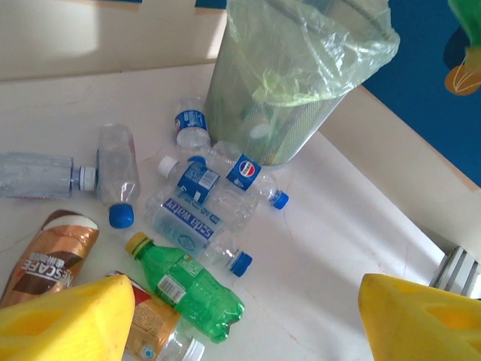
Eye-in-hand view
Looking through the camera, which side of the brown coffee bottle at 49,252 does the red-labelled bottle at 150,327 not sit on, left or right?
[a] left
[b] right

[a]

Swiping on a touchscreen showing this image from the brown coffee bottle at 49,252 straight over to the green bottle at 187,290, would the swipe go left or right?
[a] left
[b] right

[b]

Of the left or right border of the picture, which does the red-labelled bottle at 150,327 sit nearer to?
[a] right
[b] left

[b]

